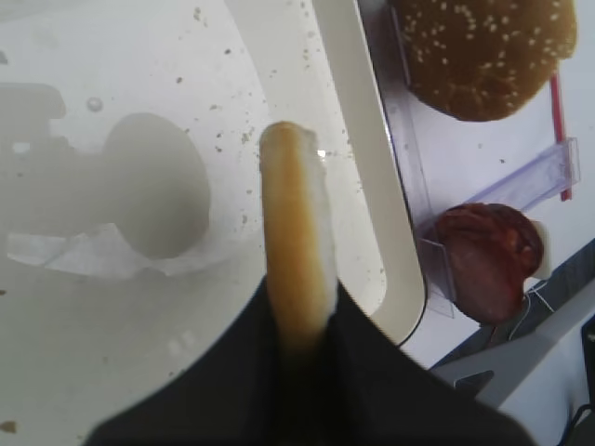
Comparing the point at (130,256) and the point at (215,372), the smaller distance from the camera belongs to the point at (215,372).
Given the point at (512,350) and the point at (65,68), the farther one from the lens is the point at (512,350).
The z-distance from the camera to the point at (13,142) is 6.9 inches.
